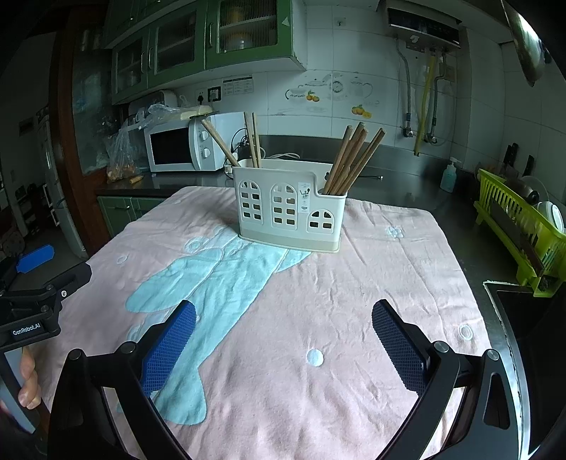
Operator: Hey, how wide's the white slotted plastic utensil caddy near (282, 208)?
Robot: Somewhere near 19 centimeters.
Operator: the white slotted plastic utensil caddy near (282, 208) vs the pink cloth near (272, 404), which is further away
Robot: The white slotted plastic utensil caddy.
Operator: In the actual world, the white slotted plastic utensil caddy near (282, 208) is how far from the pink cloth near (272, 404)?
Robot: About 29 centimeters.
